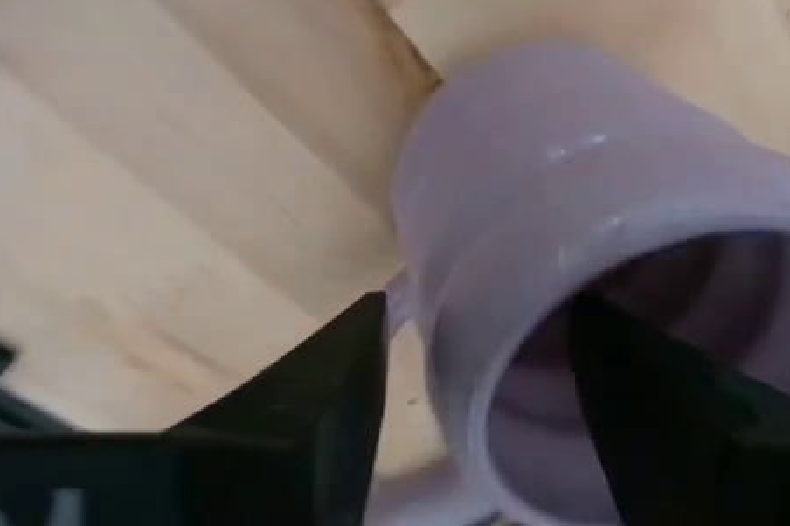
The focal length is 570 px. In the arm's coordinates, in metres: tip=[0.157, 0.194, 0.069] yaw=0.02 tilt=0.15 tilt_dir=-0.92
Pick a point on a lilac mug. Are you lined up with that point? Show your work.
Lilac mug: at (670, 212)
Going straight down, the gripper lands at: (485, 310)
Error right in the image ≈ 0.024 m
Error up in the image ≈ 0.030 m
Image right, in the arm's axes = (cos(yaw), sin(yaw)) = (cos(0.02), sin(0.02)) = (1.000, 0.020)
Image up, in the arm's axes = (-sin(yaw), cos(yaw)) = (-0.020, 1.000)
Move = error right × image right + error up × image up = 0.024 × (1.000, 0.020) + 0.030 × (-0.020, 1.000) = (0.023, 0.030) m
New position = tip + move = (0.157, 0.194) + (0.023, 0.030) = (0.180, 0.224) m
Distance to move = √(0.023² + 0.030²) = 0.038 m
Lined up (within 0.02 m)? 0.038 ≥ 0.02, so no
